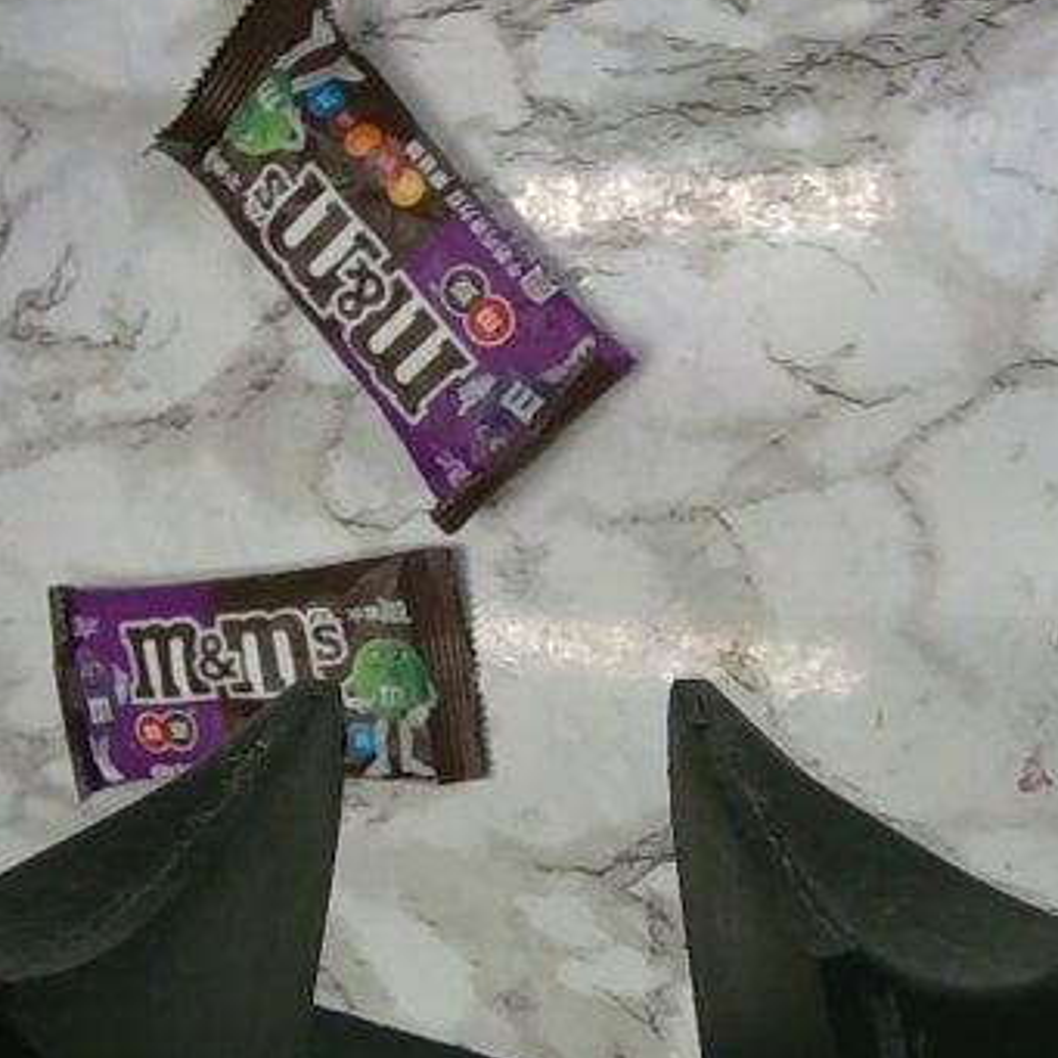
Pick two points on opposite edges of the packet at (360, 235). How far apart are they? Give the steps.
True span ≈ 12.1 cm
Edges: (212, 60), (538, 446)
Span in pixels = √((538 - 212)² + (446 - 60)²) = 505 px
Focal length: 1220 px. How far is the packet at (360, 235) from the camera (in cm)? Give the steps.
Distance from the camera = focal length × true span / span in pixels = 1220 × 12.1 / 505 = 29.2 cm
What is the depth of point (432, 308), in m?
0.289
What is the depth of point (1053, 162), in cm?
24.7
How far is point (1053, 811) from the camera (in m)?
0.269
